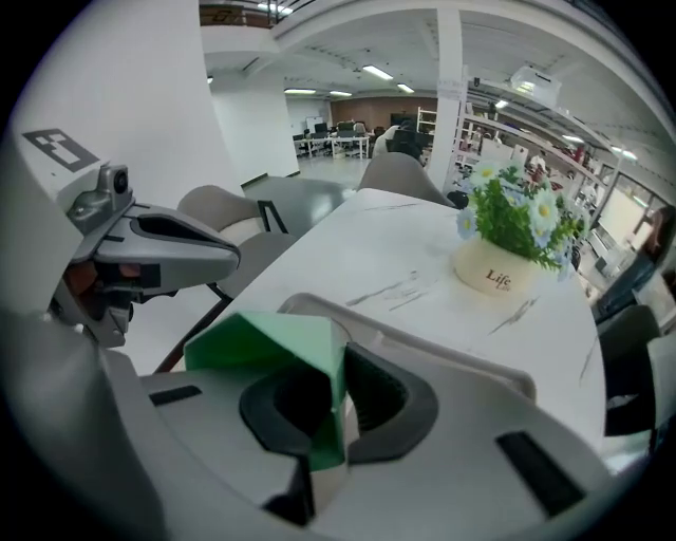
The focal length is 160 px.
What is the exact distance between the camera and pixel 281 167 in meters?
3.509

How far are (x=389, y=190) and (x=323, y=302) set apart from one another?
695 millimetres

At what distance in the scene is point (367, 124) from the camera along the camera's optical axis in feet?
15.060

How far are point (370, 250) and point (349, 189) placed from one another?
2.813m

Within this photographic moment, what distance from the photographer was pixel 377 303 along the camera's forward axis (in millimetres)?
205

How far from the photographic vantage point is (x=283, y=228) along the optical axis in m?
0.831

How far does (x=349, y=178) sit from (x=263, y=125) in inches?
89.60

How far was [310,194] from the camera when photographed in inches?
102.85

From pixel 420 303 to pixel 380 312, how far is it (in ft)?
0.188

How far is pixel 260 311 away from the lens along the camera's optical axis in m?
0.205

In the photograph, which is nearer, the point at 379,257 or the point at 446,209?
the point at 379,257

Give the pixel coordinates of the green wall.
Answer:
(264, 343)

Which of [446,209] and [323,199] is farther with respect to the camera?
[323,199]

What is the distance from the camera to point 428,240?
286 millimetres

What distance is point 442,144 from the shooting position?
50.79 inches

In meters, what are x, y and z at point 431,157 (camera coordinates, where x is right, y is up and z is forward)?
(1.008, 1.210, 1.460)

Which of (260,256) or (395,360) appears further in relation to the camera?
(260,256)

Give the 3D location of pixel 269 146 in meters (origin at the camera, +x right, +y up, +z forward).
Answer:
(-1.645, 2.740, 2.996)
